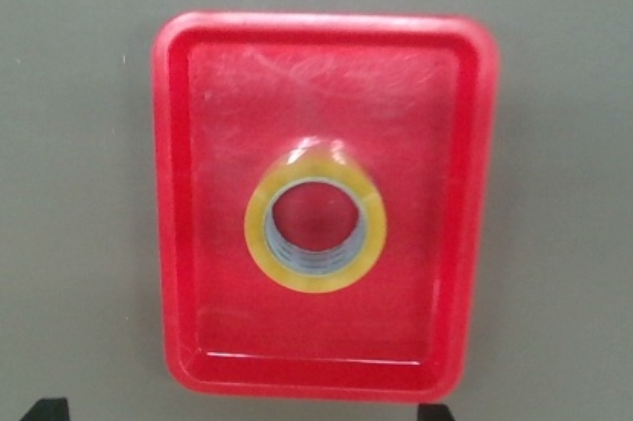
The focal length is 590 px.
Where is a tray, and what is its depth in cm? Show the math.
Position in the image: (179, 217)
Endpoints: (320, 399), (325, 16)
Apparent size = sqrt((325 - 320)^2 + (399 - 16)^2) = 383 px
True size: about 33.1 cm
Depth = focal length * true size / apparent size = 590 * 33.1 / 383 = 51.0 cm
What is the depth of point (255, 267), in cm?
53.4
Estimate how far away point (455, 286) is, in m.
0.506
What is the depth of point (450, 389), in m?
0.526
